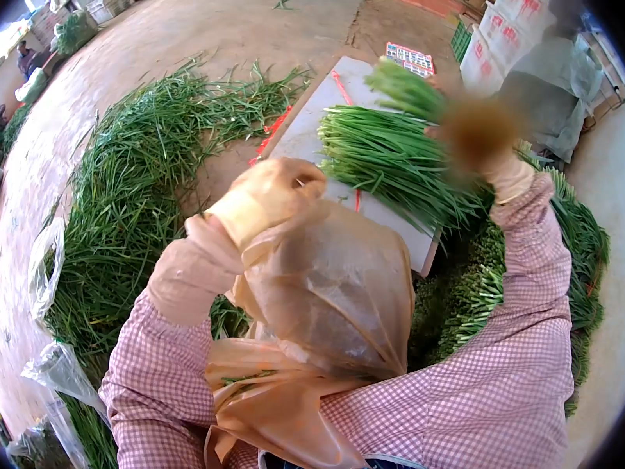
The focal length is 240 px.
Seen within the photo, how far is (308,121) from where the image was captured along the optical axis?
46.3 cm

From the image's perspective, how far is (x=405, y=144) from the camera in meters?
0.39

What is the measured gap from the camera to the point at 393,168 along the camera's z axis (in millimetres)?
382

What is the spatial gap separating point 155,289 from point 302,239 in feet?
0.55

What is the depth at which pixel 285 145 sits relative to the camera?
0.45 m

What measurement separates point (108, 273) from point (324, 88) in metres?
0.80

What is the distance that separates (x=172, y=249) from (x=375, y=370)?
11.88 inches

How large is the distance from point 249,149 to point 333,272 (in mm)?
678

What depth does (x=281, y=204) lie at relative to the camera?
0.23m

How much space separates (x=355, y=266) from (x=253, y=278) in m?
0.14

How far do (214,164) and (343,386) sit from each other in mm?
794

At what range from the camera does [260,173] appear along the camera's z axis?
232mm

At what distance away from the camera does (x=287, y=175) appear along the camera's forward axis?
0.24m

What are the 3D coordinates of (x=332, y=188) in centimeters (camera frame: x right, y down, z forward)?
(3.7, -8.1, 42.3)

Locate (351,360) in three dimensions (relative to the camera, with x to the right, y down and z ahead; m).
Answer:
(0.054, 0.169, 0.287)

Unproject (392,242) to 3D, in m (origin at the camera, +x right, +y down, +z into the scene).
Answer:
(0.109, 0.010, 0.312)

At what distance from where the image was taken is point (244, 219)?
204 millimetres

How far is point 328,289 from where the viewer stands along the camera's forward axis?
0.874ft

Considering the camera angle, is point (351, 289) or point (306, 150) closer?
point (351, 289)
